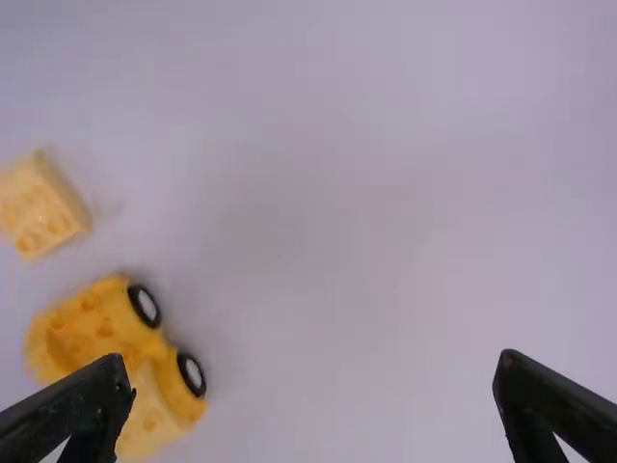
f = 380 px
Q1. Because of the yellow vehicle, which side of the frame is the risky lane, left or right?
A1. left

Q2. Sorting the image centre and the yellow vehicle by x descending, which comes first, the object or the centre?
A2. the centre

